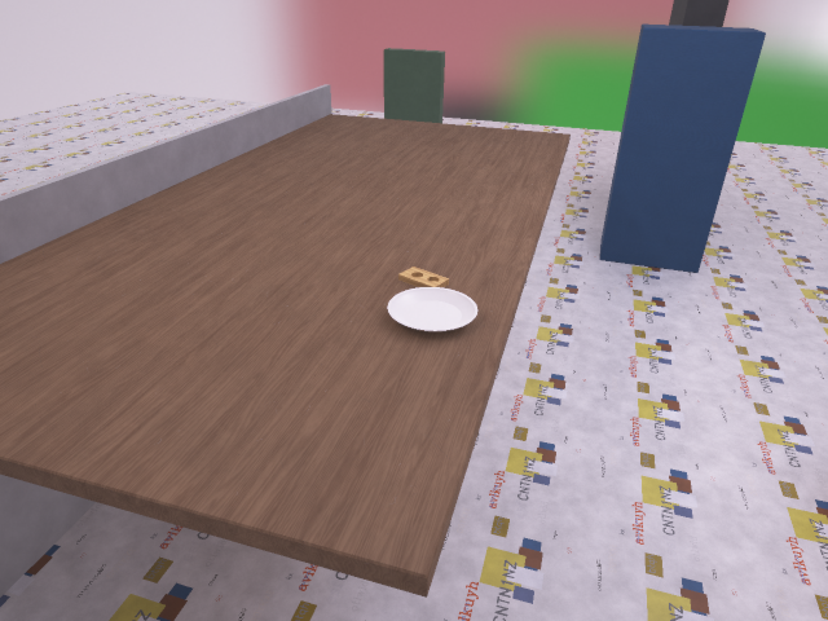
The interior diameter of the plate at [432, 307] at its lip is 0.132 metres.
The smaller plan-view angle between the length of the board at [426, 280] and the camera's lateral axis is 38°.
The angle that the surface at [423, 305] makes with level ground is 2°.
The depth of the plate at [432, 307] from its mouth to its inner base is 0.013 metres.
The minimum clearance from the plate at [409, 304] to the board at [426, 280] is 0.013 metres.
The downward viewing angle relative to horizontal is 29°.
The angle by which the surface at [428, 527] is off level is 0°.
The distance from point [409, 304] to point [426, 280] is 0.083 metres.
